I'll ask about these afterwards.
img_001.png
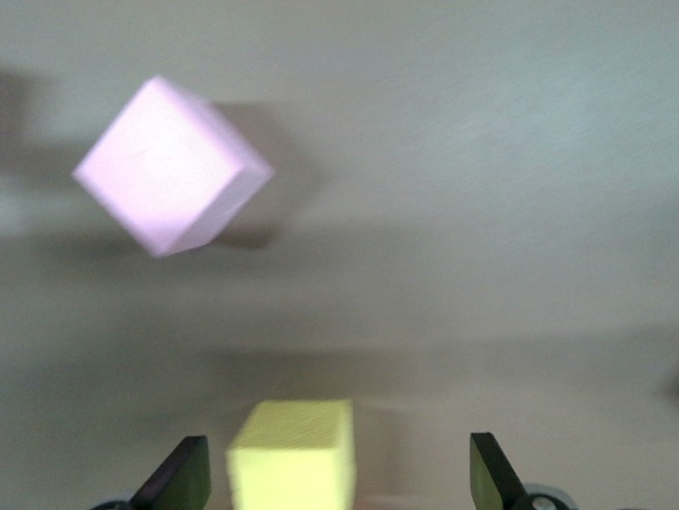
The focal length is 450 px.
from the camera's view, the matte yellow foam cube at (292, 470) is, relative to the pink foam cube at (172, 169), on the right.
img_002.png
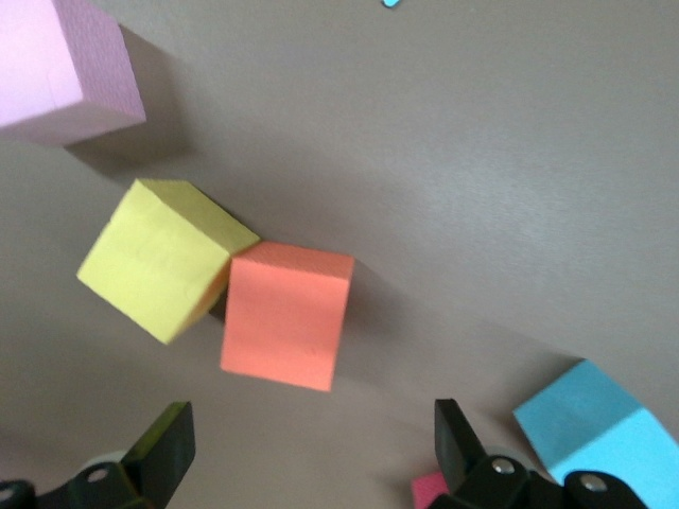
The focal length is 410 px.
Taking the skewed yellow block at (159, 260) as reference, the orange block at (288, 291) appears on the right side in the photo.
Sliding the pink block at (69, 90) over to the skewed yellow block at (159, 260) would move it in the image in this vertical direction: down.
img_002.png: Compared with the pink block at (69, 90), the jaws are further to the right in the image.
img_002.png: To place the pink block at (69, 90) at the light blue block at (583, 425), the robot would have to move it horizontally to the right in the image.
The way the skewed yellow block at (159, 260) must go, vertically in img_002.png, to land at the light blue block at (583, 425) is down.
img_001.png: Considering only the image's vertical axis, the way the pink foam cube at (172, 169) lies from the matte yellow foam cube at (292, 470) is up.
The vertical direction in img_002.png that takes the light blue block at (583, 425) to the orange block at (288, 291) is up.
